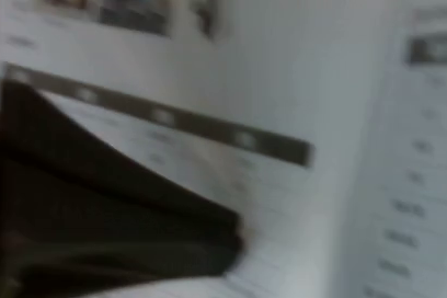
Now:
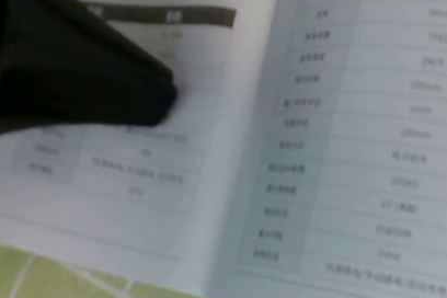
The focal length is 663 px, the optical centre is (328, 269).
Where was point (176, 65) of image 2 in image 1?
[246, 202]
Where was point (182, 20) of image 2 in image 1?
[252, 146]
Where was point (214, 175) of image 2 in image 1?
out of view
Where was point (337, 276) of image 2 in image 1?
out of view
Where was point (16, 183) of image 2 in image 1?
out of view
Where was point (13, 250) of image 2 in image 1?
out of view
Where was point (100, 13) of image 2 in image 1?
[171, 122]
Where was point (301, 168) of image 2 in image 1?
out of view
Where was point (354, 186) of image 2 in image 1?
out of view
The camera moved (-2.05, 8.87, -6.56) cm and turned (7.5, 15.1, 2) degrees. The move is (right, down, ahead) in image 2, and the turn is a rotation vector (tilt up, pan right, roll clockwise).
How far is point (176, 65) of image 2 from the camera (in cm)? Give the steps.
Match in image 1: (246, 202)
Lens distortion: small
Corrected for the turn = (246, 202) rotated by (-7.5, -15.1, -2) degrees = (58, 294)
Disparity in y = 294 - 65 = 229 px
Pixels from centre = 294 - 269 = 25 px
Depth = (focal length * move down - pixels from centre * move ahead) / disparity = (663 * 8.87 - 25 * (-6.56)) / 229 = (5880.81 - (-164)) / 229 = 6044.81 / 229 = 26.4 cm
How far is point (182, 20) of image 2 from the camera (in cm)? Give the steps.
Match in image 1: (252, 146)
Lens distortion: small
Corrected for the turn = (252, 146) rotated by (-7.5, -15.1, -2) degrees = (64, 235)
Disparity in y = 235 - 20 = 215 px
Pixels from centre = 235 - 269 = -34 px
Depth = (focal length * move down - pixels from centre * move ahead) / disparity = (663 * 8.87 - (-34) * (-6.56)) / 215 = (5880.81 - 223.04) / 215 = 5657.77 / 215 = 26.3 cm
